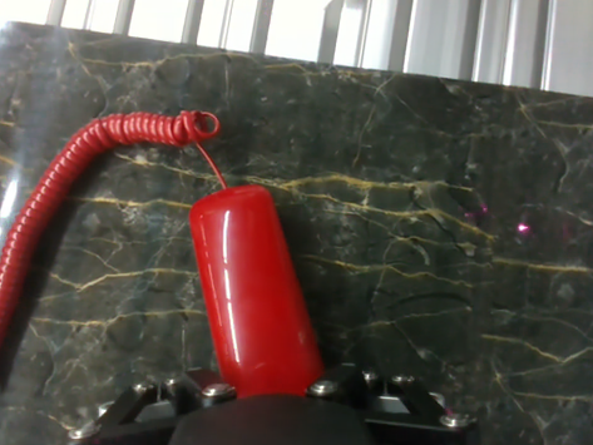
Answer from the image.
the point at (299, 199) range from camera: 31.0 centimetres
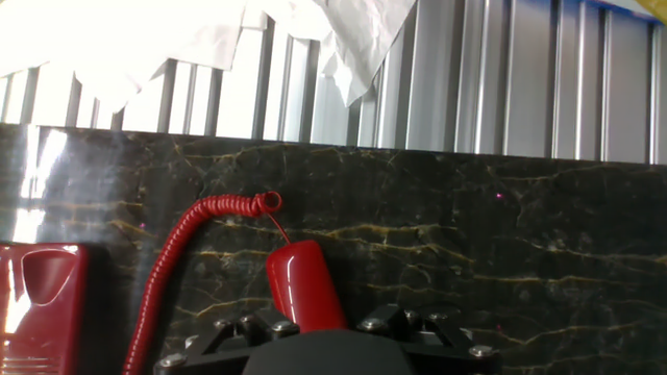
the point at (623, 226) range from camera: 37.0 centimetres
